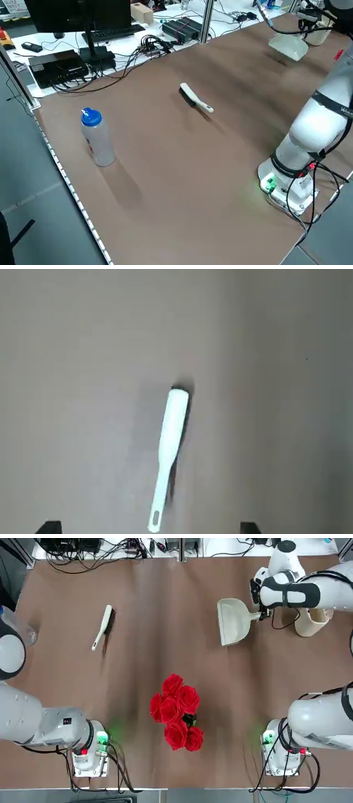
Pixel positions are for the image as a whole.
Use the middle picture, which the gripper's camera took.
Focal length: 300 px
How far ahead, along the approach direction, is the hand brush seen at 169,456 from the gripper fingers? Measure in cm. 44.1
